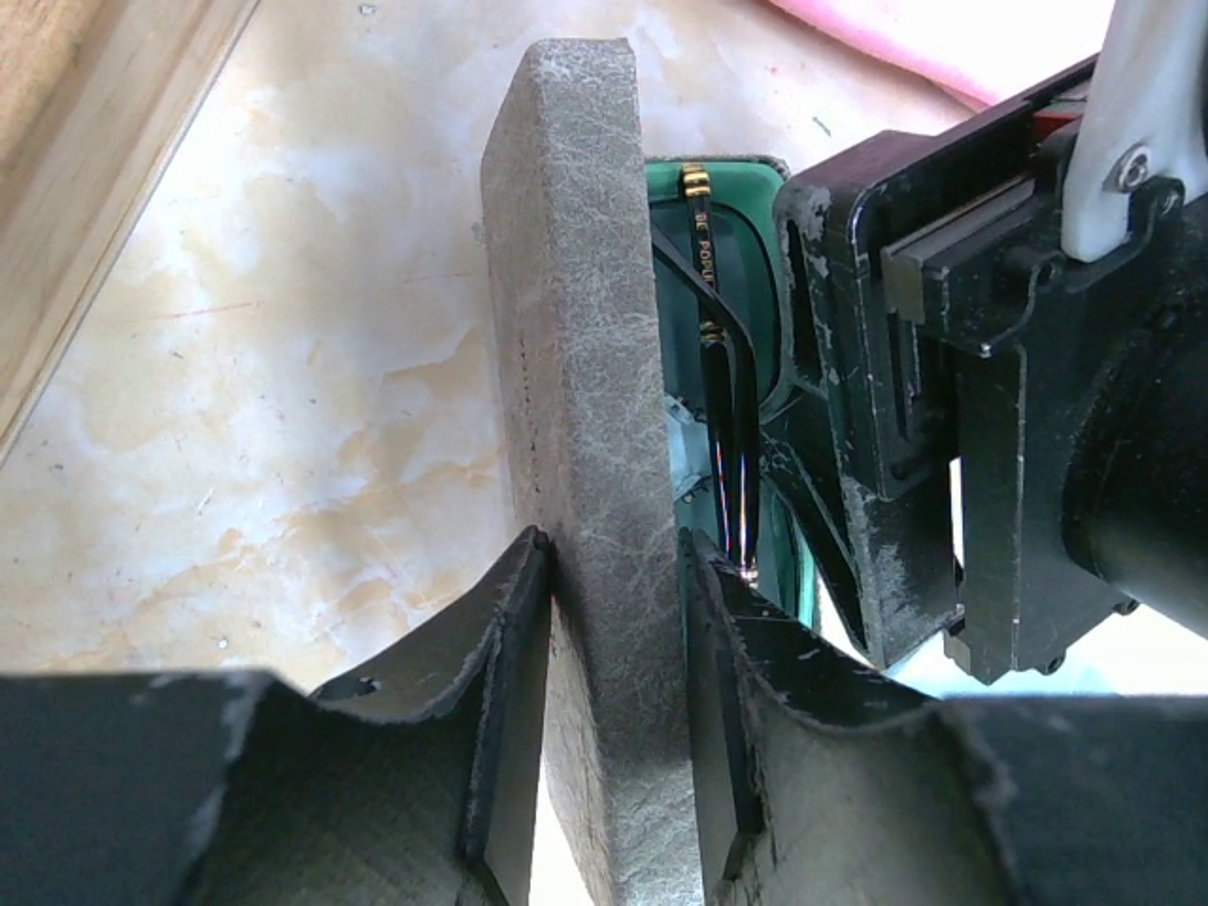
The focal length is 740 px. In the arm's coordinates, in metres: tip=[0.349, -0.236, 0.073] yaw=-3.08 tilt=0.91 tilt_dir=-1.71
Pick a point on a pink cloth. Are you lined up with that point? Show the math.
Pink cloth: at (984, 48)
Going straight down, the gripper lands at: (618, 548)
Offset right in the image: about 0.116 m
Offset up in the image: about 0.135 m
Image right, in the arm's axes = (cos(yaw), sin(yaw)) = (cos(-3.08), sin(-3.08)) = (-0.998, -0.062)
Image up, in the arm's axes = (-sin(yaw), cos(yaw)) = (0.062, -0.998)
Move = offset right * image right + offset up * image up = 0.116 * (-0.998, -0.062) + 0.135 * (0.062, -0.998) = (-0.107, -0.142) m
Target = tip + move = (0.349, -0.236) + (-0.107, -0.142) = (0.242, -0.378) m
Distance to move = sqrt((-0.107)^2 + (-0.142)^2) = 0.178 m
Lined up (within 0.02 m)? 0.178 >= 0.02, so no
